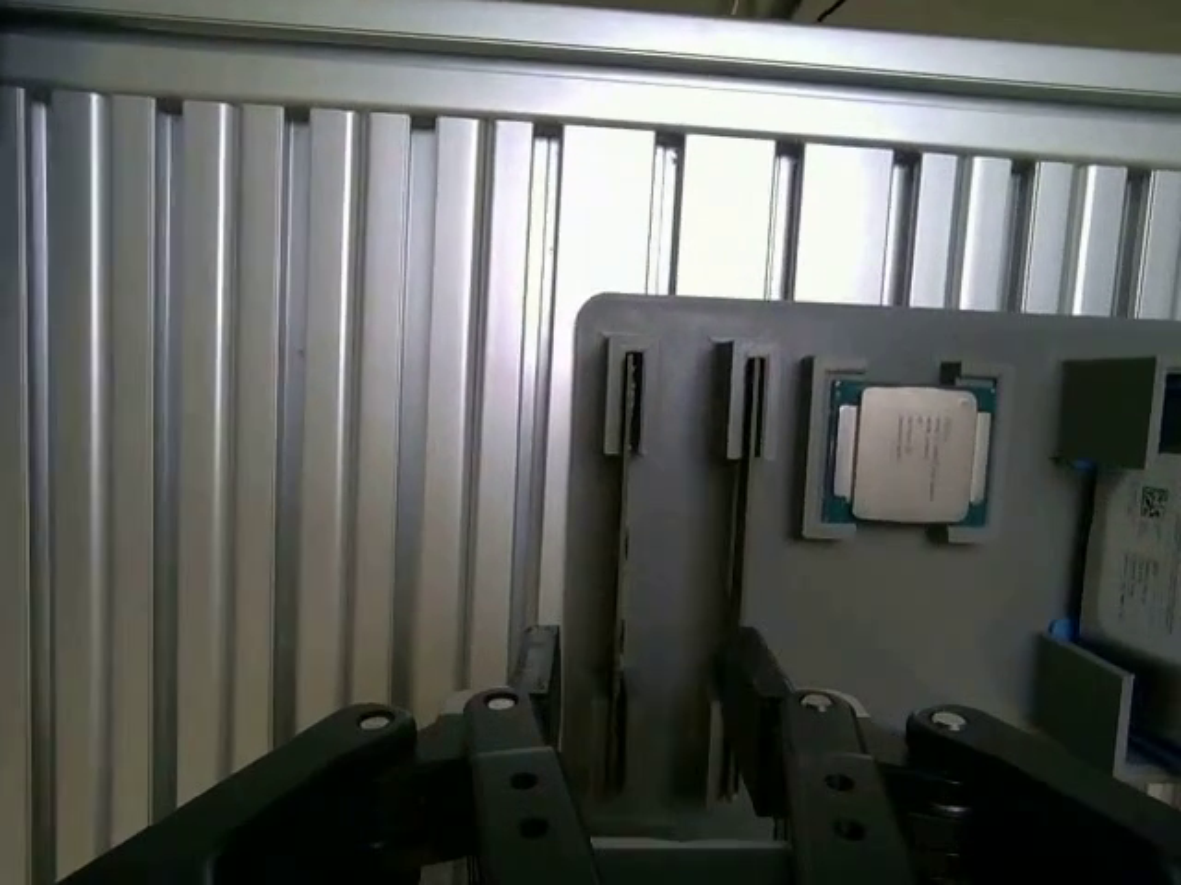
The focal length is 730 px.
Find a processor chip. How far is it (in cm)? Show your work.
Pixel: (916, 460)
Edges: (916, 388), (916, 522)
Span in pixels = 522 - 388 = 134 px
True span ~ 4.2 cm
Distance from the camera = focal length * true span / span in pixels = 730 * 4.2 / 134 = 22.9 cm
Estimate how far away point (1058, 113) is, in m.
0.244
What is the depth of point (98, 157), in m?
0.227
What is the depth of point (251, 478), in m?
0.235
